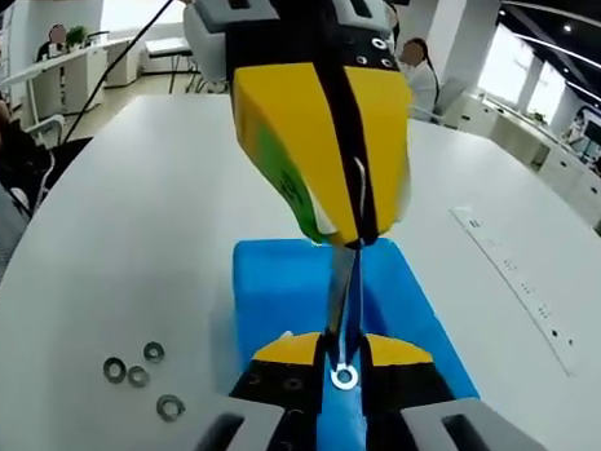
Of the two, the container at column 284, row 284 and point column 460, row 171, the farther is point column 460, row 171.
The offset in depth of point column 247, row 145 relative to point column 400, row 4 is -1.10m.
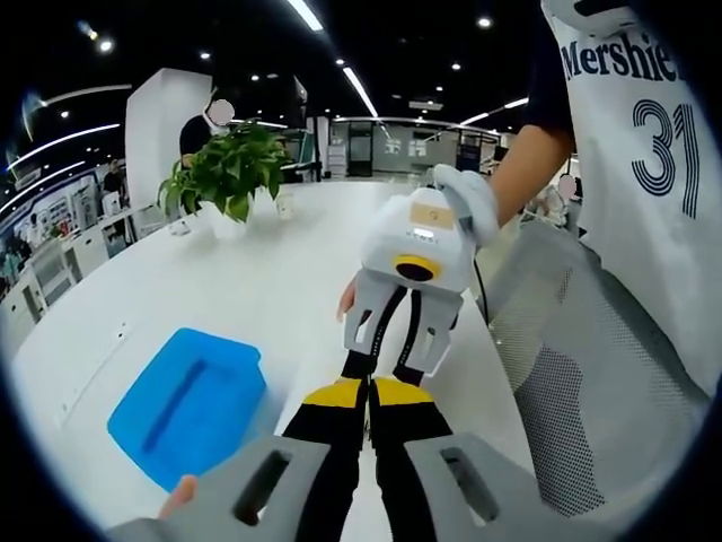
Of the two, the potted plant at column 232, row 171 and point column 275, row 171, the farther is point column 275, row 171.
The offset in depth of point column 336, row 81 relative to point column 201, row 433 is 3.28m.
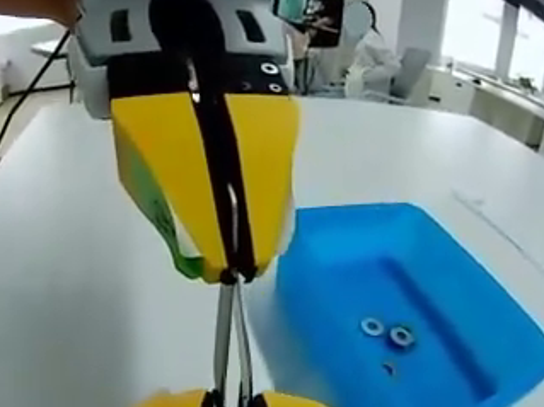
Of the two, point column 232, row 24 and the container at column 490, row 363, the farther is the container at column 490, row 363.
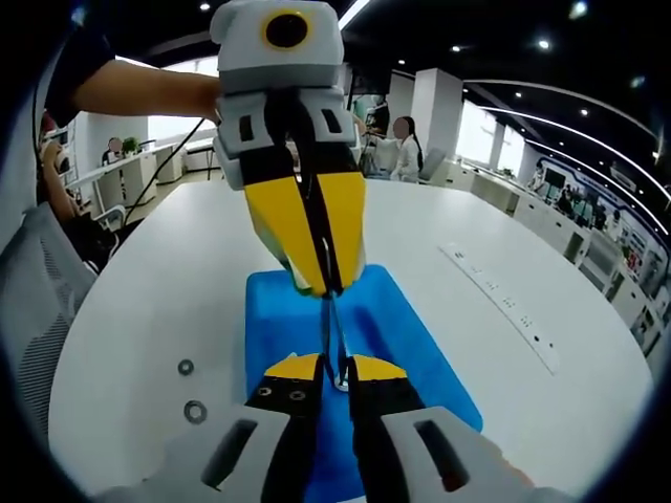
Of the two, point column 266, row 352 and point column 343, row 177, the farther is point column 266, row 352.
